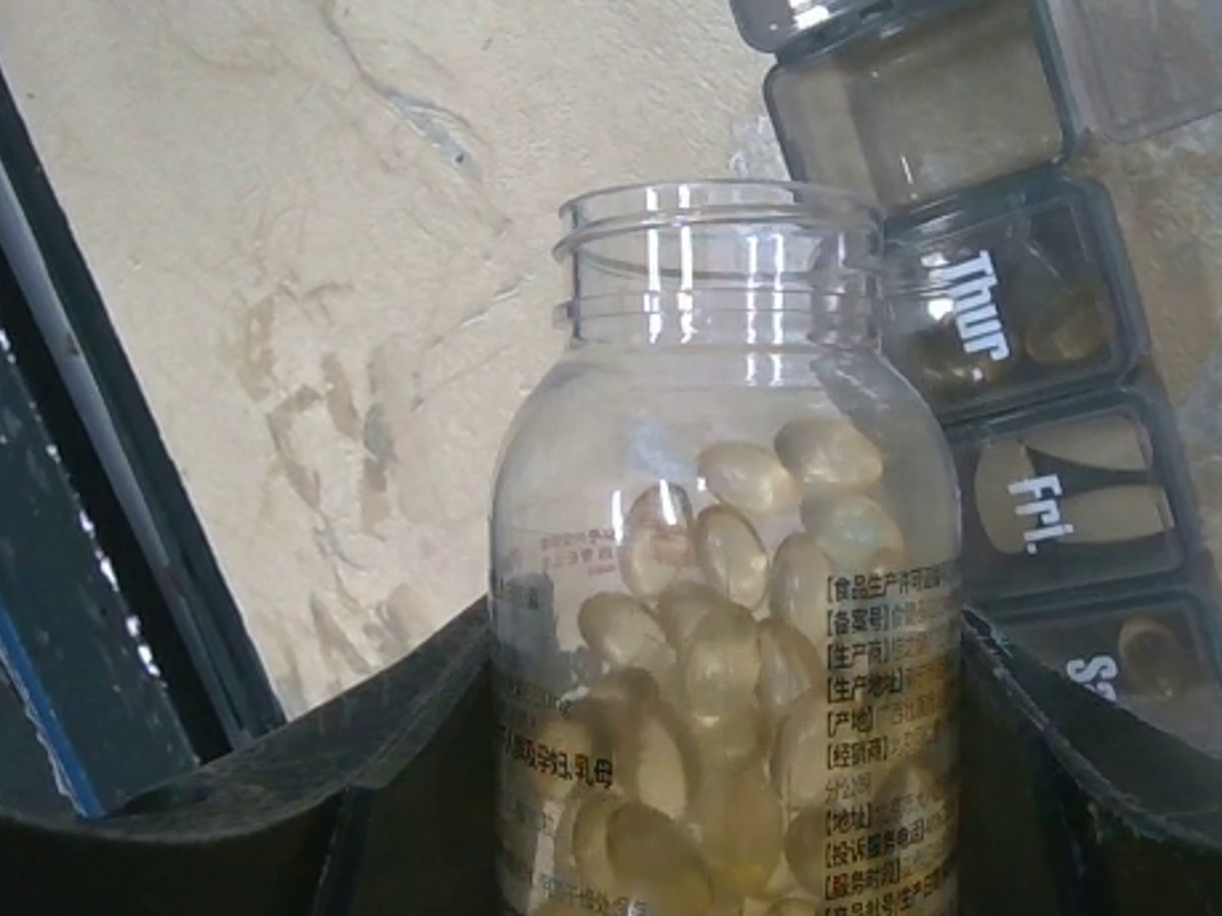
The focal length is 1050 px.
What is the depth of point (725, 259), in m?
0.103
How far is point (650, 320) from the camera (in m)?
0.105
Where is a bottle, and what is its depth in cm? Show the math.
Position in the image: (728, 525)
Edge pixels: (496, 640), (954, 640)
Apparent size = 954 - 496 = 458 px
Physical size ≈ 4.7 cm
Depth = focal length * physical size / apparent size = 1050 * 4.7 / 458 = 10.8 cm
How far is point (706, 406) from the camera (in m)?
0.102
